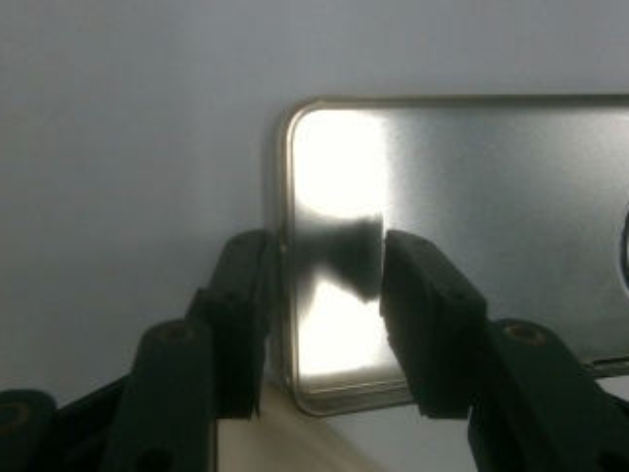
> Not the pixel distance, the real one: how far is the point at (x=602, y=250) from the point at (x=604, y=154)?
It comes to 0.030 metres.
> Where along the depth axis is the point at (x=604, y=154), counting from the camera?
0.131 metres, roughly.
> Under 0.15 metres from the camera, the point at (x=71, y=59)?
Yep.
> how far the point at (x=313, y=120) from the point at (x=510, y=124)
approx 0.056 metres
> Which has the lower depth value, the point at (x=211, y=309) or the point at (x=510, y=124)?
It looks like the point at (x=211, y=309) is nearer.
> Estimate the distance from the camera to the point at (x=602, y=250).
It's about 0.139 metres away.
